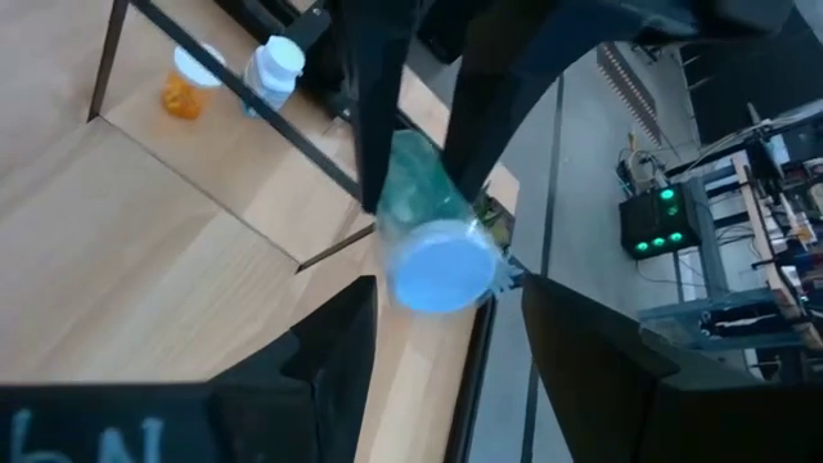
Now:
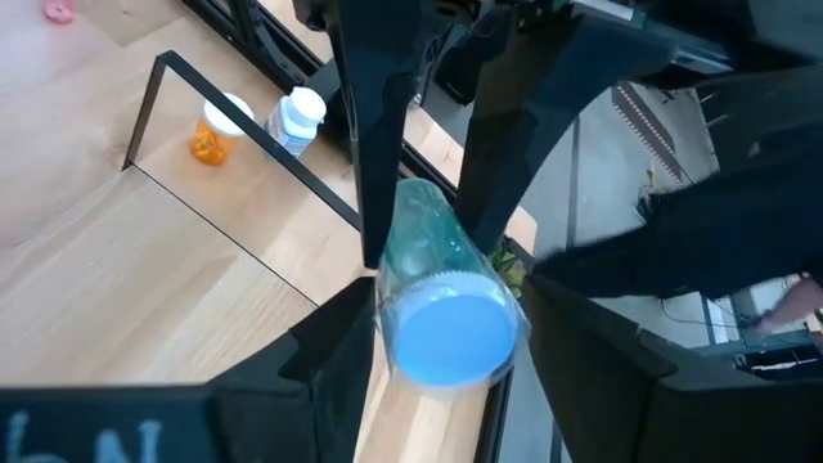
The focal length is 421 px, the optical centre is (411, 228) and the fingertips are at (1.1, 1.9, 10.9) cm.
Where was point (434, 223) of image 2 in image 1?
[425, 175]
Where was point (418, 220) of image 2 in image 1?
[412, 172]
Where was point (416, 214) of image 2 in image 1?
[409, 166]
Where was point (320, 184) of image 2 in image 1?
[302, 140]
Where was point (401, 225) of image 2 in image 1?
[396, 176]
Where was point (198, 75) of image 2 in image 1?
[167, 19]
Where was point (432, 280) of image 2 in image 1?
[426, 227]
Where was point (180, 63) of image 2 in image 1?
[147, 5]
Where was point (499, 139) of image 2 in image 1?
[485, 98]
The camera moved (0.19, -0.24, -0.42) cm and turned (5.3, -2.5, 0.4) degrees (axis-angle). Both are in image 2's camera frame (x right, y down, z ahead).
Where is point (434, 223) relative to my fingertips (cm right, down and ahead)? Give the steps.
In image 1: (425, 175)
Lens distortion: small
With the camera's turn undone = (425, 175) rotated by (-5.3, 2.5, -0.4) degrees = (443, 214)
Shift in x = 443 − 434 = 9 px, too small to triangulate
Depth ≈ 11.4 cm
Right of the camera = (x − centre x) × depth / focal length = (434 − 411) × 11.4 / 421 = 0.6 cm
Down from the camera = (y − centre y) × depth / focal length = (223 − 228) × 11.4 / 421 = -0.1 cm
Offset = (right, down, depth) − fingertips = (0.6, -0.1, 11.4) − (1.1, 1.9, 10.9) = (-0.5, -2.0, 0.5) cm
Between the fingers? maybe
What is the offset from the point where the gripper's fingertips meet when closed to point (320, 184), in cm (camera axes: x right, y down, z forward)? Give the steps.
In image 1: (302, 140)
Lens distortion: small
With the camera's turn undone = (302, 140) rotated by (-5.3, 2.5, -0.4) degrees = (322, 181)
Shift in y = 181 − 184 = -3 px, too small to triangulate
Depth ≈ 28.0 cm
Right of the camera = (x − centre x) × depth / focal length = (320 − 411) × 28.0 / 421 = -6.1 cm
Down from the camera = (y − centre y) × depth / focal length = (184 − 228) × 28.0 / 421 = -2.9 cm
Offset = (right, down, depth) − fingertips = (-6.1, -2.9, 28.0) − (1.1, 1.9, 10.9) = (-7.2, -4.8, 17.1) cm
Between the fingers? no
